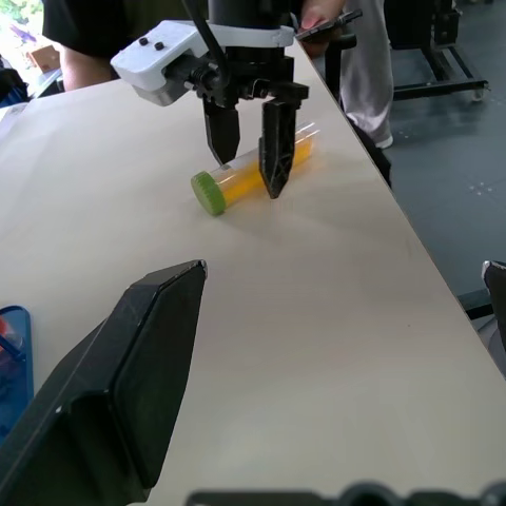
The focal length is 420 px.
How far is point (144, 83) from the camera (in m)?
0.241
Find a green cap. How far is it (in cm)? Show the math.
Position in the image: (208, 192)
Edge pixels: (198, 173), (219, 214)
Apparent size = √((219 − 198)² + (214 − 173)²) = 46 px
True size ≈ 3.7 cm
Distance from the camera = focal length × true size ÷ apparent size = 420 × 3.7 ÷ 46 = 33.8 cm
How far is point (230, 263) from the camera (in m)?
0.301
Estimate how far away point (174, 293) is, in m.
0.081
